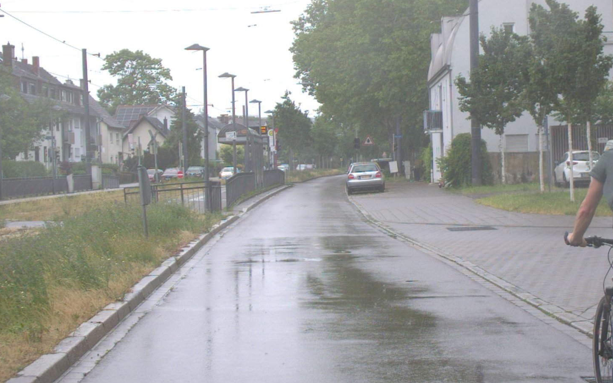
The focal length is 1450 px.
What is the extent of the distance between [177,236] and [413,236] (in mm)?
7156

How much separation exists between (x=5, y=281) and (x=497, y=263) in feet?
30.7

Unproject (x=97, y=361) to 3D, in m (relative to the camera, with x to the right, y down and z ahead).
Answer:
(-1.63, 1.32, 11.35)

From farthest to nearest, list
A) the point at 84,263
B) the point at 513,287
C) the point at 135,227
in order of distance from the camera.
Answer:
the point at 135,227 > the point at 513,287 > the point at 84,263

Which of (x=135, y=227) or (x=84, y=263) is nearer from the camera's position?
(x=84, y=263)

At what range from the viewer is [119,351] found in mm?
11827

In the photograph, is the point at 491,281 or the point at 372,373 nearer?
the point at 372,373

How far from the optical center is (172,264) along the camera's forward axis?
1962cm

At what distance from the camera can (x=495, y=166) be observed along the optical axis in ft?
205

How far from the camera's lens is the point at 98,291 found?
1512cm

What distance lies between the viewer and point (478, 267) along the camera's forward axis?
1967 centimetres

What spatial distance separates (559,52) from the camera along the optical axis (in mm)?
40452

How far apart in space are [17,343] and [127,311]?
2569mm

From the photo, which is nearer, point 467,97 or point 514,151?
point 514,151

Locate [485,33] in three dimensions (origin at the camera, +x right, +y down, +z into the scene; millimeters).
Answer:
(8247, -7240, 66628)

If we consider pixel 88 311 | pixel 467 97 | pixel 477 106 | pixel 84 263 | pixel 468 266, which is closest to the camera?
pixel 88 311

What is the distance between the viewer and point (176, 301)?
15775 mm

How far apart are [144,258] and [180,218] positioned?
6.70 metres

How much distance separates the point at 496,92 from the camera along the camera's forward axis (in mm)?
58598

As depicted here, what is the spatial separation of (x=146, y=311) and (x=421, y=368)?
4.69m

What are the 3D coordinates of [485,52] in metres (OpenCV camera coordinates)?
(8.24, -6.37, 66.66)

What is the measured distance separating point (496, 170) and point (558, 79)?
886 inches

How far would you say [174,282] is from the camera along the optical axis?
719 inches
